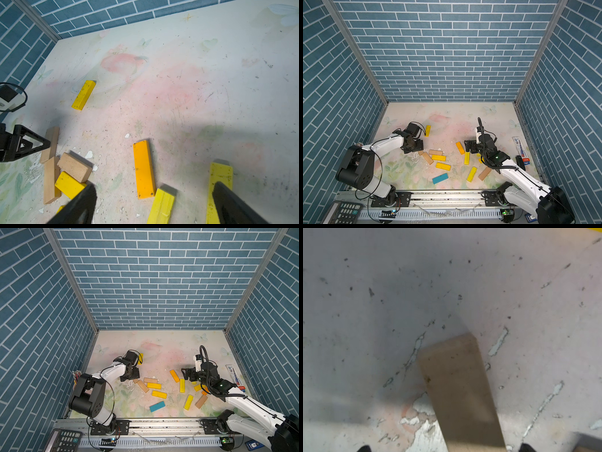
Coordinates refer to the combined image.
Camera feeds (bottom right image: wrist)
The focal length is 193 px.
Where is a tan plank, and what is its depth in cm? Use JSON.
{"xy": [465, 415], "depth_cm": 9.6}
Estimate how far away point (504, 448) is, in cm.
10.0
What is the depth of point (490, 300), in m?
0.098
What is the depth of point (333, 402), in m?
0.106
